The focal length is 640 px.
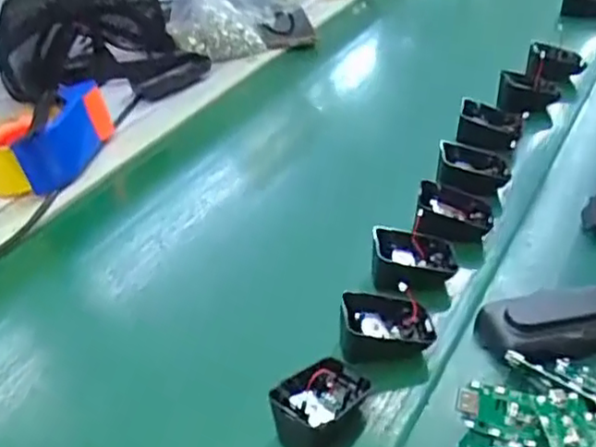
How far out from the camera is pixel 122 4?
900mm

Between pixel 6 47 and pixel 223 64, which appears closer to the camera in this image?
pixel 6 47

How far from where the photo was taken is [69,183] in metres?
0.662

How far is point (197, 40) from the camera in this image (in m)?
0.892

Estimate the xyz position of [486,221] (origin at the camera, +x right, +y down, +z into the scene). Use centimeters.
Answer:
(17.1, -0.2, 58.6)

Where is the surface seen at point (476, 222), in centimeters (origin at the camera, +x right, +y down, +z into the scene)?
(16.1, -0.1, 58.2)

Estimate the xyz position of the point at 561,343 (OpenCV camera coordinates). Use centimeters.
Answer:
(18.7, 8.5, 46.0)

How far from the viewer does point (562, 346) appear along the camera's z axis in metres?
0.461

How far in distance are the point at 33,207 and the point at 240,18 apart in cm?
42.3

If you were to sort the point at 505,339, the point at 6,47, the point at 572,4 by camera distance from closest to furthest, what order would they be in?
the point at 505,339
the point at 6,47
the point at 572,4

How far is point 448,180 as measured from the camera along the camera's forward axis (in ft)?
2.053

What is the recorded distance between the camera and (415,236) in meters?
0.533

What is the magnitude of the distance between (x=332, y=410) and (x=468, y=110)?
1.301ft

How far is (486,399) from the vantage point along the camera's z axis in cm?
40.4

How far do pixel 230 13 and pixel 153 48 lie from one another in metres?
0.132

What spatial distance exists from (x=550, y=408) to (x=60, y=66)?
79.5cm

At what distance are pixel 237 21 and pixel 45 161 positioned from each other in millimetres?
375

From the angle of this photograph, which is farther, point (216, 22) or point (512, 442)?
point (216, 22)

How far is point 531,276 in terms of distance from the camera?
53.5cm

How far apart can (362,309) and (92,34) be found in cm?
66.3

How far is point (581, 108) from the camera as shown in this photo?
0.748 metres

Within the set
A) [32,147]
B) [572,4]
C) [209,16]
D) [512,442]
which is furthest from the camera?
[572,4]

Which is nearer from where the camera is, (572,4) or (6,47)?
(6,47)
